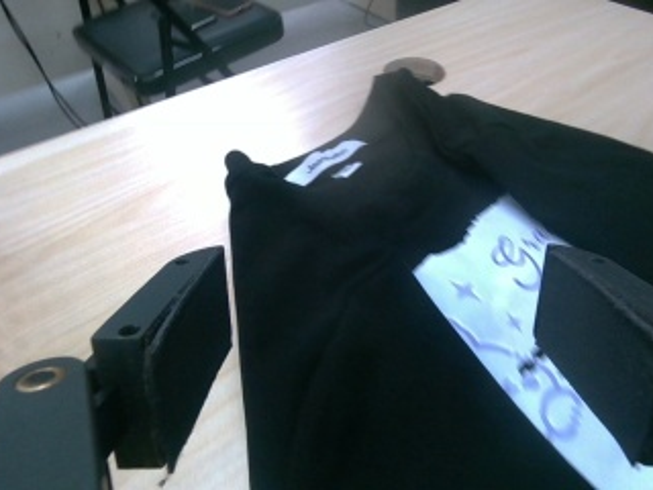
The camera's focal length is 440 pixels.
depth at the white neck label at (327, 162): 0.267 meters
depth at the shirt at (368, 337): 0.183 meters
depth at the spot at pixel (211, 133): 0.307 meters
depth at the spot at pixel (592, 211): 0.232 meters
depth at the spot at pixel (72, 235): 0.248 meters
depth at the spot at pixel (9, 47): 1.081 meters
